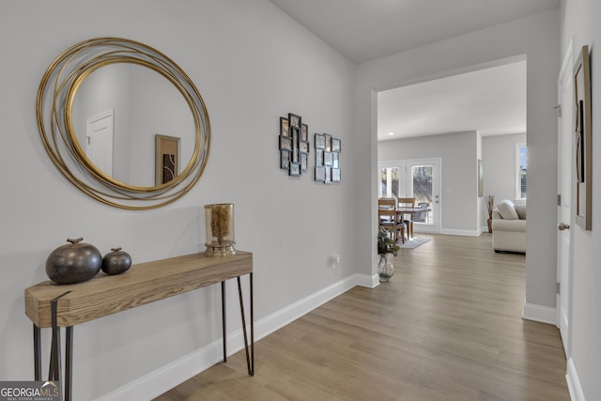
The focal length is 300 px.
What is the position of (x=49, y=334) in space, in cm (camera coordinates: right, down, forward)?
(-114, 61, 135)

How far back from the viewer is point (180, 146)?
6.07ft

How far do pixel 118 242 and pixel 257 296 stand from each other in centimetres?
117

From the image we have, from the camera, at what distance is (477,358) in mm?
2070

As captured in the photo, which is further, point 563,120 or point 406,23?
point 406,23

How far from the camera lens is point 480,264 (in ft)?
15.6

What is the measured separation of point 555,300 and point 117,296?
3300 mm

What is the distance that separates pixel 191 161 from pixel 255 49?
44.6 inches

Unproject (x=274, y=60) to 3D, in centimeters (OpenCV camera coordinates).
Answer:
(-22, -120, 256)

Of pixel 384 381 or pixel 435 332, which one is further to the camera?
pixel 435 332

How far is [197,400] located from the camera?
5.52ft

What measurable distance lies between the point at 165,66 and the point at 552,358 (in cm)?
318

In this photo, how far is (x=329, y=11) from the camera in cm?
266

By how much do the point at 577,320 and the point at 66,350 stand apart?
2.49 metres

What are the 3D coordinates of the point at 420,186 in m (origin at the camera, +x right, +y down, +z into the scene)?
(3.46, -0.41, 8.62)

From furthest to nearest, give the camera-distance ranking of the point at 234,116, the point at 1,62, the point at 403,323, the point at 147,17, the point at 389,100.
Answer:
the point at 389,100 → the point at 403,323 → the point at 234,116 → the point at 147,17 → the point at 1,62

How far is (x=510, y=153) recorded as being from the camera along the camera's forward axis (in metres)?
8.15

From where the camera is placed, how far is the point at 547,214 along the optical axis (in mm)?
2625

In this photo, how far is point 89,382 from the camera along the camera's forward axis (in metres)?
1.47

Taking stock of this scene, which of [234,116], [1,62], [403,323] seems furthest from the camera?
[403,323]

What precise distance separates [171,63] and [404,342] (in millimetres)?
2536

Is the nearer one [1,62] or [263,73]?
[1,62]

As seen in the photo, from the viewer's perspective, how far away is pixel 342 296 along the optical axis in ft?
11.0
